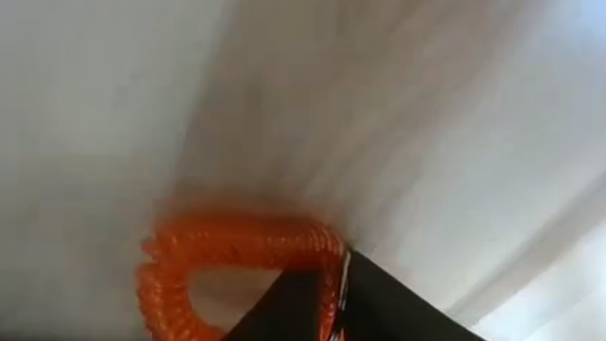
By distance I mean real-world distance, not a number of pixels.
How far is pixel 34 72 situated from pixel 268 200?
0.045m

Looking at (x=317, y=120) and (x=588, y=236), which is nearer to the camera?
(x=317, y=120)

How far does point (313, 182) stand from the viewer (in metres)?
0.088

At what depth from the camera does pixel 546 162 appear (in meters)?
0.096

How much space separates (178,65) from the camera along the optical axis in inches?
2.69

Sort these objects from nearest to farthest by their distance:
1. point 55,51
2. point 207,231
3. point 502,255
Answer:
point 55,51 < point 207,231 < point 502,255

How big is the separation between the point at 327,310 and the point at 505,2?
0.071 meters

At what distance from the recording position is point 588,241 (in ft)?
0.388

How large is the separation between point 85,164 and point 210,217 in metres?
0.025

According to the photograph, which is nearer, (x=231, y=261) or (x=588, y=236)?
(x=231, y=261)

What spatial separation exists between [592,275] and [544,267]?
0.019 meters

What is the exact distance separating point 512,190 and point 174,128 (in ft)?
0.236

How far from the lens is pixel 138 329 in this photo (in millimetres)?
110

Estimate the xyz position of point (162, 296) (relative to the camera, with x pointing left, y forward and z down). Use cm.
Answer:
(3.0, 9.7, 2.7)

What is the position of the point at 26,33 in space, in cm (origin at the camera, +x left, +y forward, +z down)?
(3.8, 6.1, -1.9)

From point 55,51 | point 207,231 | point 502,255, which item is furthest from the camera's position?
point 502,255

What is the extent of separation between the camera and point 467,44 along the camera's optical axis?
7.4 cm

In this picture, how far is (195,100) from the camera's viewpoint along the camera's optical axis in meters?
0.072

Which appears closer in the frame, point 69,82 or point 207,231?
point 69,82

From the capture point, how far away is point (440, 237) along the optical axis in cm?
10.6

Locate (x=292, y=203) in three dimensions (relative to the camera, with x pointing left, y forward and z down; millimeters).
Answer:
(2, 91, 7)

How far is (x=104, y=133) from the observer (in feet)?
0.241

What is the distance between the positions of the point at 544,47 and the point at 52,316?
11.4 centimetres
